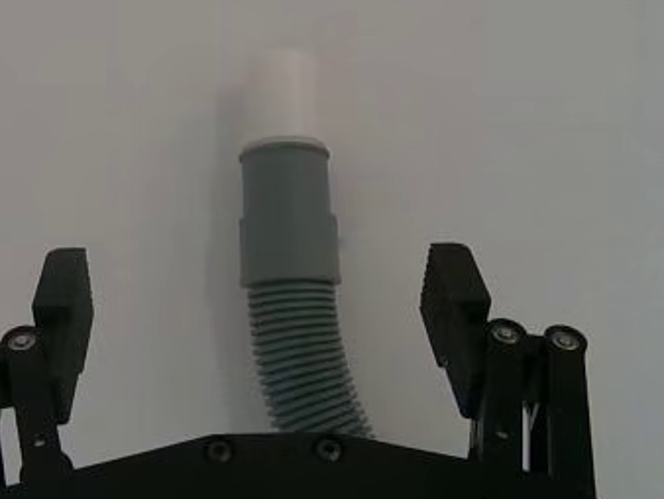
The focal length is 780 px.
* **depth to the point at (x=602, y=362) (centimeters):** 19.8
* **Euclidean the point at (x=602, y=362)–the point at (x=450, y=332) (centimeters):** 5.5
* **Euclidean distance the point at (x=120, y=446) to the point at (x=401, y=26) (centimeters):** 13.1
